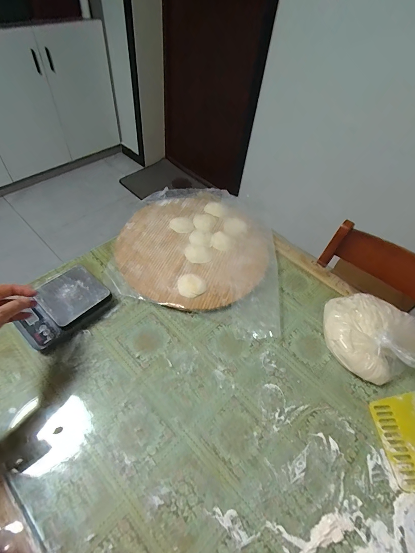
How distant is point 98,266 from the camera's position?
2.376 feet

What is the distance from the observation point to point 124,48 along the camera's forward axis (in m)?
1.886

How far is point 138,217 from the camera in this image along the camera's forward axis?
81.3 cm

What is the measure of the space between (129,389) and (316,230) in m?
1.395

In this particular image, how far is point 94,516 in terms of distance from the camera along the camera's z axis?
0.434m

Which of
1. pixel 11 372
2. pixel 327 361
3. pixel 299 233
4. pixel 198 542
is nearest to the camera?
pixel 198 542

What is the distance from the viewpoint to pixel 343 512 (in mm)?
458

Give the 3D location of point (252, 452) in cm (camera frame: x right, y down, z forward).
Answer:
(8.0, 30.9, 50.5)

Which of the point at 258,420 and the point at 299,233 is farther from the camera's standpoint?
the point at 299,233

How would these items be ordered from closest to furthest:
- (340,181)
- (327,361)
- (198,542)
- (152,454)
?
(198,542)
(152,454)
(327,361)
(340,181)

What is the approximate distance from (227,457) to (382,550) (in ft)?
0.837

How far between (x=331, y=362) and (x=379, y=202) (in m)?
1.133

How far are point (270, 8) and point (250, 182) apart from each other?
0.741 metres

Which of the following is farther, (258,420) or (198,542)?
(258,420)

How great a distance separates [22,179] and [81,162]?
48.7 centimetres

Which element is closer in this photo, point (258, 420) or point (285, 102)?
point (258, 420)

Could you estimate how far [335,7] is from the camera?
979 mm

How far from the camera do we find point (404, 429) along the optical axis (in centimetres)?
53.9

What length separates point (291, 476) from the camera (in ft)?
1.581

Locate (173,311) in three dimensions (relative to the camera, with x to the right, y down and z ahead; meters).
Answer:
(-0.079, 0.080, 0.662)

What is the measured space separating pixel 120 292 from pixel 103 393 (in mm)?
222

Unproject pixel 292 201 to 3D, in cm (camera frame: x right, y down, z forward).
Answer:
(48.7, -43.0, 164.5)

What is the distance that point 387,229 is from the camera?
1.415 m
